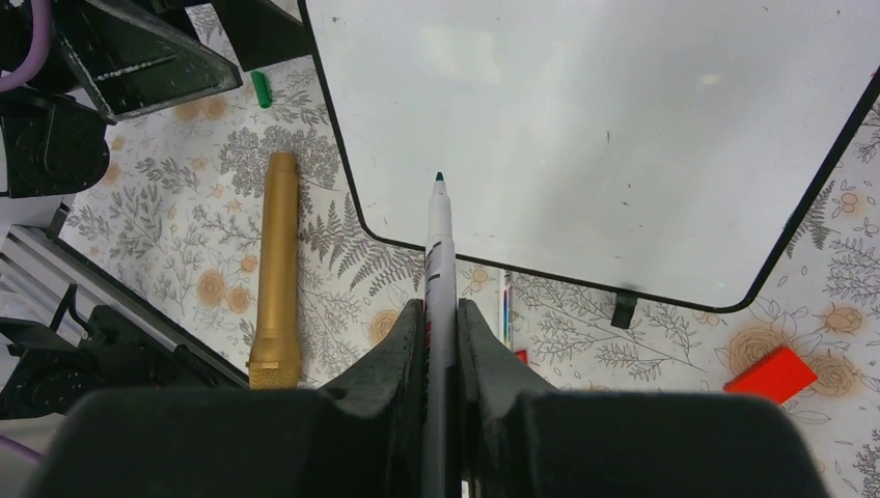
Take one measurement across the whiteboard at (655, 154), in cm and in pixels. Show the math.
Physical size ≈ 29.4 cm
Edge pixels: (342, 154), (828, 154)
Apparent size = 828 - 342 = 486 px
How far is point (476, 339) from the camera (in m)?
0.105
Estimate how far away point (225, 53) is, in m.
0.504
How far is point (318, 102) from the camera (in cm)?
46.0
